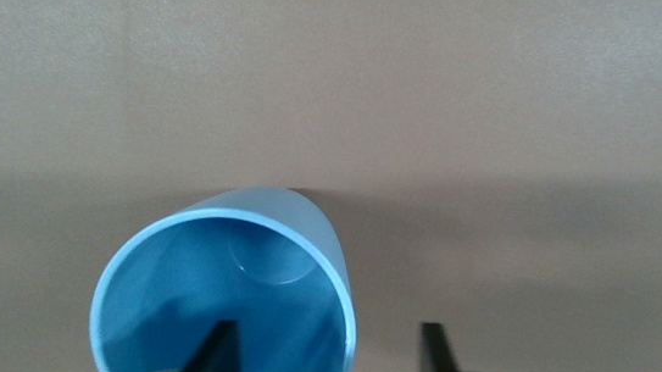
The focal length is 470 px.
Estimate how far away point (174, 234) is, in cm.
19.4
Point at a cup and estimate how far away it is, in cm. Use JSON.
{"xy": [251, 256], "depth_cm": 24.3}
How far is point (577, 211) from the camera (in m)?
0.245
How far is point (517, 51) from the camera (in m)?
0.233
